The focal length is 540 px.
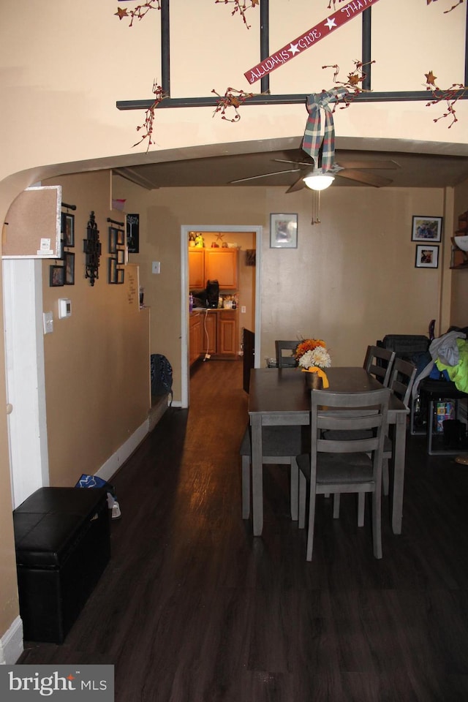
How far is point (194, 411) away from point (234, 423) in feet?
2.42

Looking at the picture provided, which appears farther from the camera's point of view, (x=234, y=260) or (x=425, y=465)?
(x=234, y=260)

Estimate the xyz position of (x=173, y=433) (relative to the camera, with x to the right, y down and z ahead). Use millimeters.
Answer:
(-615, 839, 5539)

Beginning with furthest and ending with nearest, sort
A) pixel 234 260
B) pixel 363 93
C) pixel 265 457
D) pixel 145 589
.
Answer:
pixel 234 260, pixel 265 457, pixel 145 589, pixel 363 93

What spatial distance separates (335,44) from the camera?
1.96m

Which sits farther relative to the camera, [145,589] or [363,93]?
[145,589]

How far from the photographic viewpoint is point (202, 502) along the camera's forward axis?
3822mm

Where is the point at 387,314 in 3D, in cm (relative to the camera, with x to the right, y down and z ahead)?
(182, -43, 644)

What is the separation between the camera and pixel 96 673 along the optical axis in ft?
7.16

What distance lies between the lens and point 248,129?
197 centimetres

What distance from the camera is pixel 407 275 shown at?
6.38 metres

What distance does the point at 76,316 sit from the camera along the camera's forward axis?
3537 mm

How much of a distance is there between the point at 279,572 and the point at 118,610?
2.82 ft

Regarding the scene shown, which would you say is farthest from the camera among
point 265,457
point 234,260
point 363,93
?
point 234,260

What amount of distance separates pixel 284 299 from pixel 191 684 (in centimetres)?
479

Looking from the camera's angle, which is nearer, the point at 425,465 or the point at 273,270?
the point at 425,465

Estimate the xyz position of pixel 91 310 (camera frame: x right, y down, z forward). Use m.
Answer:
(-1.00, -0.29, 3.82)

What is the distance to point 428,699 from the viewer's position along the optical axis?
2041mm

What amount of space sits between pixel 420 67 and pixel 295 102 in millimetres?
461

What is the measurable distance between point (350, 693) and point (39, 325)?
2250 mm

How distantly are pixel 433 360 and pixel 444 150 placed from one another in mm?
3196

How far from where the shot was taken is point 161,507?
12.3 feet

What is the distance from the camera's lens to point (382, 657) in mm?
2258
